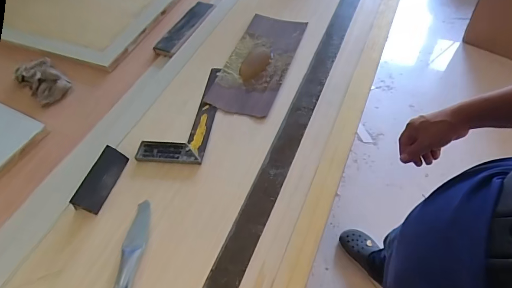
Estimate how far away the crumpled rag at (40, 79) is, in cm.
77.0
